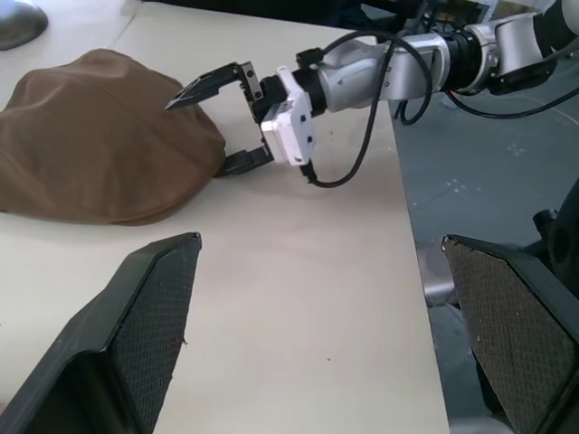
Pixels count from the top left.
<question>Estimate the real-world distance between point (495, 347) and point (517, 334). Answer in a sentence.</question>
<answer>It comes to 0.4 inches.</answer>
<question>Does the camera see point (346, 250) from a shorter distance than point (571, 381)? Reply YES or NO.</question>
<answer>NO.</answer>
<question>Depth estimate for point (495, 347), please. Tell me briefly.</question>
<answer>About 3.1 inches from the camera.</answer>
